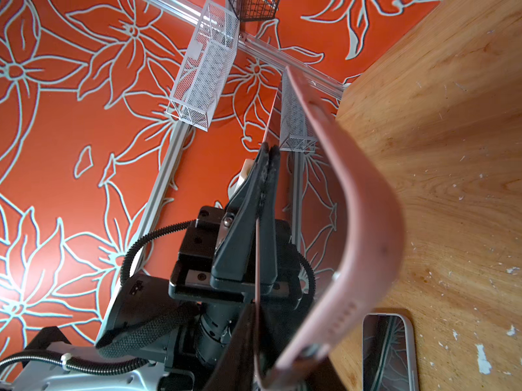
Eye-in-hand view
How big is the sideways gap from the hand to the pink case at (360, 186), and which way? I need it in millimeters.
17 mm right
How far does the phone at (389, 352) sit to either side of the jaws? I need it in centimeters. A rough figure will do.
13 cm right
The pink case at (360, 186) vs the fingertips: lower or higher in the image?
higher
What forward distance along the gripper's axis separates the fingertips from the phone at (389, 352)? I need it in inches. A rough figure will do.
3 in
